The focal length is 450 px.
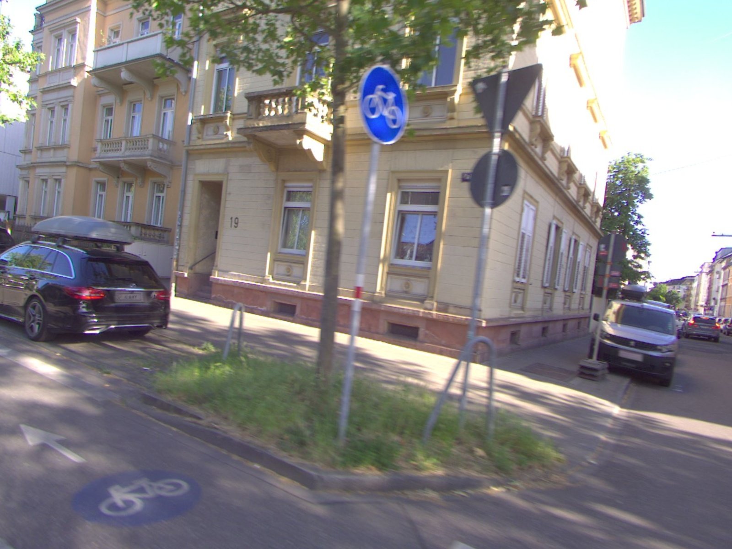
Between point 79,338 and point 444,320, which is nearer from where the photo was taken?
point 79,338

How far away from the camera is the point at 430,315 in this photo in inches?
377

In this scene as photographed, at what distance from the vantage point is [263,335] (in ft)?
30.5

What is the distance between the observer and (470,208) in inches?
370

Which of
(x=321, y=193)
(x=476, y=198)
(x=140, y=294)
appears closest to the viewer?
(x=476, y=198)

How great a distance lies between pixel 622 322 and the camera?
10.8m

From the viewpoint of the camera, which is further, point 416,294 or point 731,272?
point 731,272

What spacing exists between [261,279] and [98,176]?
691 inches

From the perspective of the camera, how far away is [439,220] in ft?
31.9

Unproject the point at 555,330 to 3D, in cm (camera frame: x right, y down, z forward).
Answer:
(653, 185, 1546)

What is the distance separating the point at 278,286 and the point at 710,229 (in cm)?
3535

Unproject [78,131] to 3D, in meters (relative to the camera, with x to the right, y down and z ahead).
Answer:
(-15.33, -7.34, 24.39)

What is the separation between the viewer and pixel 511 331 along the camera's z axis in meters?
10.9

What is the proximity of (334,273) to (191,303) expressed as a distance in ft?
32.2

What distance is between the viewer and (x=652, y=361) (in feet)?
32.5

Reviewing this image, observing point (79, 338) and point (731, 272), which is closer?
point (79, 338)

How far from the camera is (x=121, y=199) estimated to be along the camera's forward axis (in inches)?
919

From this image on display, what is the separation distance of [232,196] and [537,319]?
9361mm

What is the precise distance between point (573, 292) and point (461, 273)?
404 inches

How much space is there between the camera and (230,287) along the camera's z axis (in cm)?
1303

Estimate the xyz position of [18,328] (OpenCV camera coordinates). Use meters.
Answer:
(-5.82, 0.87, 7.56)

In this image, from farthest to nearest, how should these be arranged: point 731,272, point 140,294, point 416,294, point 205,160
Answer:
point 731,272 > point 205,160 > point 416,294 > point 140,294

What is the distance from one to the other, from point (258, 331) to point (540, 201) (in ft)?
25.9
